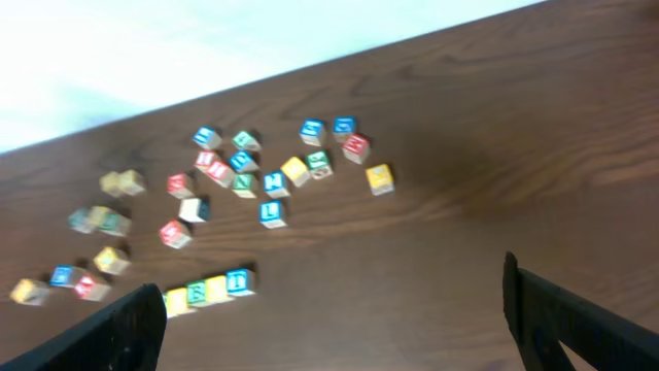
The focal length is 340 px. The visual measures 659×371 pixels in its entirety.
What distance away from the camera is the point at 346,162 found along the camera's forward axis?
1.774 ft

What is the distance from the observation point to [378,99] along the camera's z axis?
22.84 inches

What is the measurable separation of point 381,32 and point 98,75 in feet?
1.731

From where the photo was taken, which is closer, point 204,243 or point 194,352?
point 194,352

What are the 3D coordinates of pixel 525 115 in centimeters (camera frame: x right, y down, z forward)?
(30.3, -10.3, 50.4)

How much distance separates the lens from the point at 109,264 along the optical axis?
52.3cm

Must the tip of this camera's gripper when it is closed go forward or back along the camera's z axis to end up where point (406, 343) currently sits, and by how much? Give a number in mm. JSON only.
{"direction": "forward", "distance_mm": 314}

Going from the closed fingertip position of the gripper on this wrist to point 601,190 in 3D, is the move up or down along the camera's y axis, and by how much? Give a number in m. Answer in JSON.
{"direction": "up", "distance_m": 0.027}

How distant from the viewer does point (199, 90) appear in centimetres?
67.4

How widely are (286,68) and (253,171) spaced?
0.737ft

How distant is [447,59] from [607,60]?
235 mm

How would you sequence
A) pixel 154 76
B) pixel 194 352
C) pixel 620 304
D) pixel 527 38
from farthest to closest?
1. pixel 154 76
2. pixel 527 38
3. pixel 194 352
4. pixel 620 304

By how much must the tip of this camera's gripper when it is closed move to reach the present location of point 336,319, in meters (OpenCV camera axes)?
(0.013, 0.144, 0.344)

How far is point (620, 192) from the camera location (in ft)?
1.402

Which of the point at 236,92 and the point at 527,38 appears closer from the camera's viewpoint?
the point at 527,38

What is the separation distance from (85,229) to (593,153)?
816mm

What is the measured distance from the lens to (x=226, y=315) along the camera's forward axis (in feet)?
1.562

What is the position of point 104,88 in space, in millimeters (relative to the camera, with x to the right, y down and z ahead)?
(-428, -185, 639)

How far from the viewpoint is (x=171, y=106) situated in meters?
0.694

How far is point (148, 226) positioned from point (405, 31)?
1.886 feet

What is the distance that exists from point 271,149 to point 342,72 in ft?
0.656

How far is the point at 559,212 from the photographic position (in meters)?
0.433

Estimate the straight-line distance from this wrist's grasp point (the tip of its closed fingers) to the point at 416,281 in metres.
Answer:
0.374

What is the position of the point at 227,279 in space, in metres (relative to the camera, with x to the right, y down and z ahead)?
(-0.139, 0.134, 0.467)

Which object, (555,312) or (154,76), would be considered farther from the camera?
(154,76)

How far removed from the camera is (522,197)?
0.452 m

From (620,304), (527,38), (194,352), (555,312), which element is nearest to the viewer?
(555,312)
